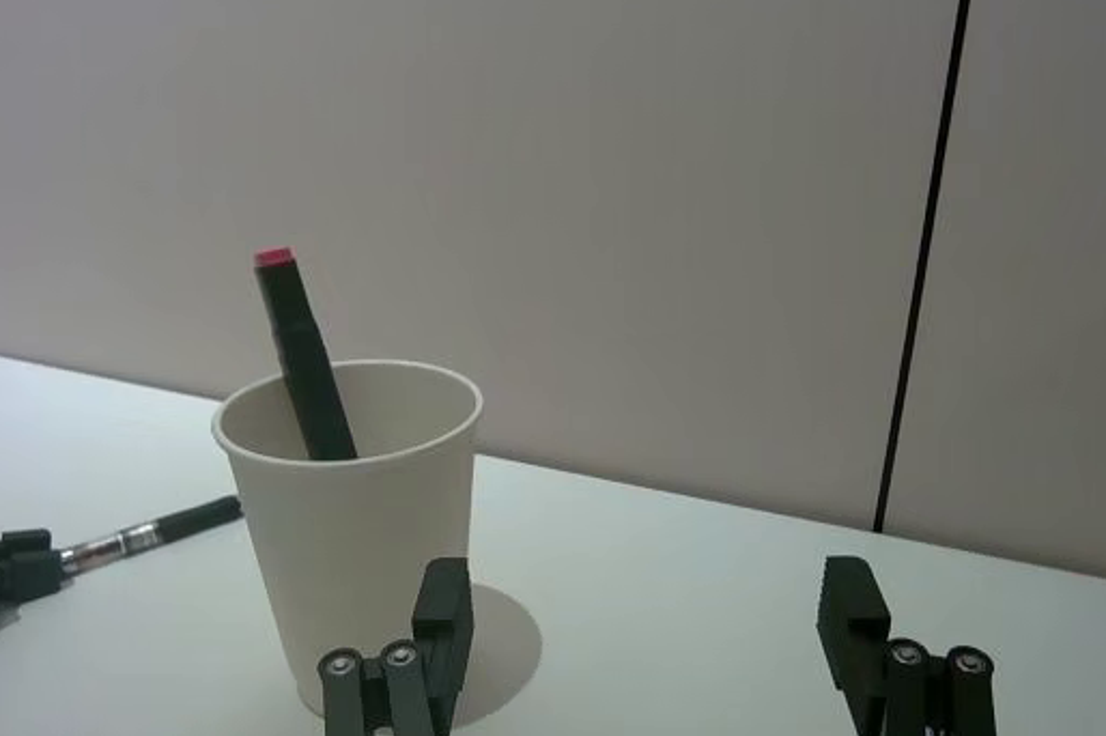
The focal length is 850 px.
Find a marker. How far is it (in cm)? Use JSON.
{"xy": [304, 362], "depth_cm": 30.0}
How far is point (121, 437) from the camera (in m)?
0.514
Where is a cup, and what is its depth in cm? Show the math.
Position in the image: (347, 534)
Edges: (257, 557), (470, 488)
Size in the image = √((470 - 257)² + (557 - 488)²) = 224 px
Physical size ≈ 7.1 cm
Depth = focal length · physical size / size in the image = 850 · 7.1 / 224 = 26.9 cm
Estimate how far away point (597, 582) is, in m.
0.385
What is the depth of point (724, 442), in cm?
44.9
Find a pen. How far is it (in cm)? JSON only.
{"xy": [171, 528], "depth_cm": 40.2}
